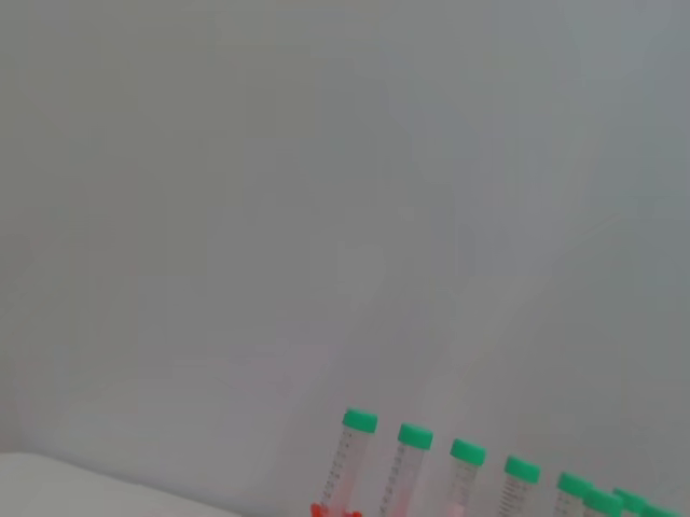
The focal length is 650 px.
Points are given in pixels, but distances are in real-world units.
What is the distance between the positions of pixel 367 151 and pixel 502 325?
16.7 centimetres

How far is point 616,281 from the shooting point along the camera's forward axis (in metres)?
0.496

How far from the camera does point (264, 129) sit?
48.2 cm

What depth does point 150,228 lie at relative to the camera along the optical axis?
48.4 cm

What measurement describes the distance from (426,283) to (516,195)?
0.309ft

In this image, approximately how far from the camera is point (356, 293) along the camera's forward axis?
0.493 m

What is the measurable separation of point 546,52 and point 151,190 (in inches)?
12.02

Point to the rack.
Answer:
(325, 511)

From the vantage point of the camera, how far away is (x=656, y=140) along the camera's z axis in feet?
1.609

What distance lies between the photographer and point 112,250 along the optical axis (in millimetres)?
484

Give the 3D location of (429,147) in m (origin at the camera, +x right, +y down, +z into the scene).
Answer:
(0.068, -0.085, 0.487)

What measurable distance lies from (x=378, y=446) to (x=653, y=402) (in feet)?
0.680

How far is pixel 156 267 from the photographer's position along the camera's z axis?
0.486 meters

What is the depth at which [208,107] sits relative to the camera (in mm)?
479

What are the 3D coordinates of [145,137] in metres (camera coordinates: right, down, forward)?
(-0.140, -0.090, 0.479)
